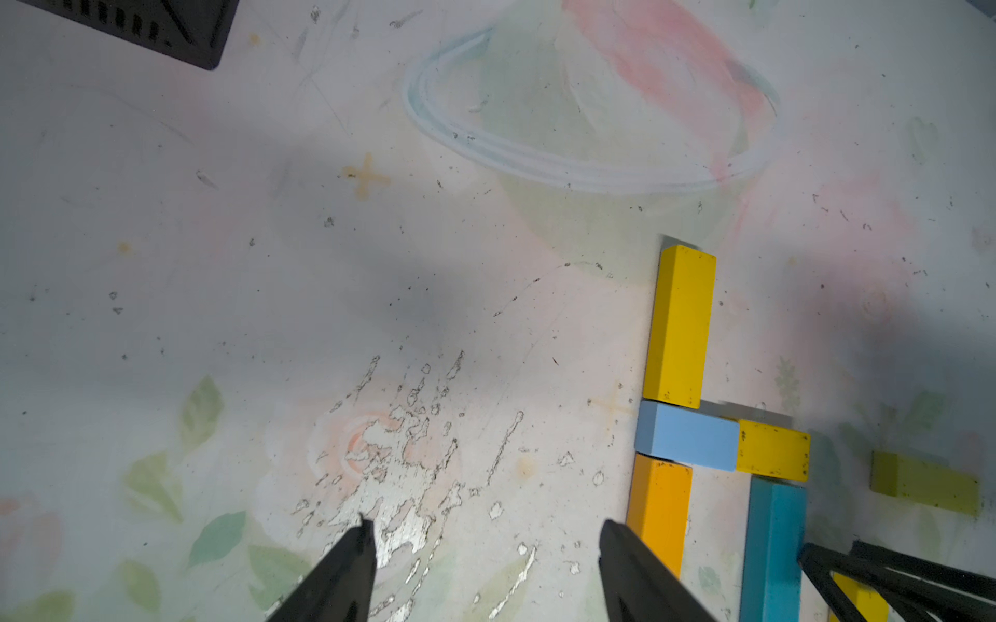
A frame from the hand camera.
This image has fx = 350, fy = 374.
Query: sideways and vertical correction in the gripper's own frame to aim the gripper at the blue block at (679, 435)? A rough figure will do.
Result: right by 11 centimeters, down by 5 centimeters
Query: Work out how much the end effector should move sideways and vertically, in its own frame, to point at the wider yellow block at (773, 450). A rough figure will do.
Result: right by 18 centimeters, down by 7 centimeters
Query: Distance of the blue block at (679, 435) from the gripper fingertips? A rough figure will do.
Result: 15 centimeters
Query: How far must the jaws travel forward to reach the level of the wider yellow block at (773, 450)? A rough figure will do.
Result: 10 centimeters
